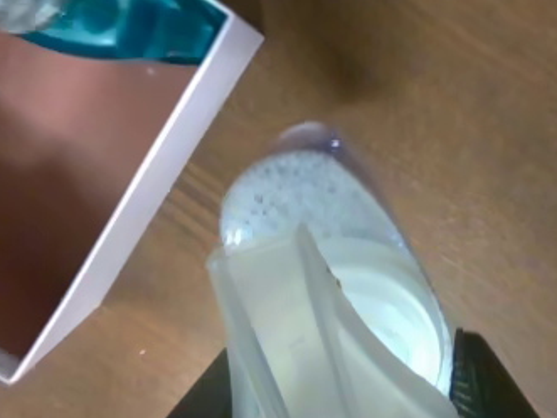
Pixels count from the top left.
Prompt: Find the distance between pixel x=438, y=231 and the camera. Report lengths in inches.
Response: 12.4

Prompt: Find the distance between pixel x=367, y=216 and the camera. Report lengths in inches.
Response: 4.8

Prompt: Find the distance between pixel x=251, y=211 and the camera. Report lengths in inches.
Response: 5.4

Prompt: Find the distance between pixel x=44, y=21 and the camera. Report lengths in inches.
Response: 6.3

